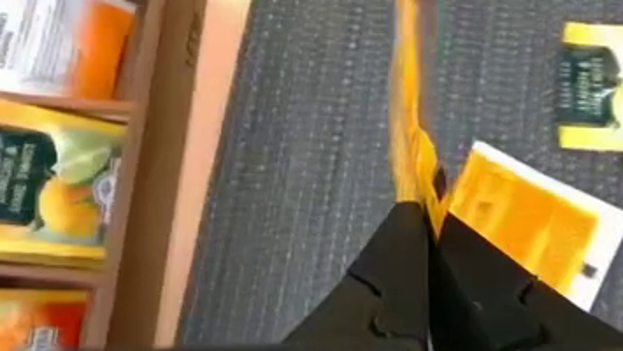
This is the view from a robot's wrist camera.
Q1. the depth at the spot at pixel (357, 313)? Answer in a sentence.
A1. The distance between the lens and the spot at pixel (357, 313) is 6.7 centimeters.

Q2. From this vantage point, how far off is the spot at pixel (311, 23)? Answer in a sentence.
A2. The camera is separated from the spot at pixel (311, 23) by 31.4 centimeters.

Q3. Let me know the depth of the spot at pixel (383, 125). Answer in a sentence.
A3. Looking through the camera, the spot at pixel (383, 125) is about 29.9 centimeters away.

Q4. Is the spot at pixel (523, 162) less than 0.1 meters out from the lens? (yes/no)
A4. no

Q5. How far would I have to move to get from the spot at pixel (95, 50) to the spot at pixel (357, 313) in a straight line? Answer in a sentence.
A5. The straight-line distance between the spot at pixel (95, 50) and the spot at pixel (357, 313) is 28.9 centimeters.

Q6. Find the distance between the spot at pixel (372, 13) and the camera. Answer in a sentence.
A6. The spot at pixel (372, 13) lies at roughly 30.9 centimeters from the camera.

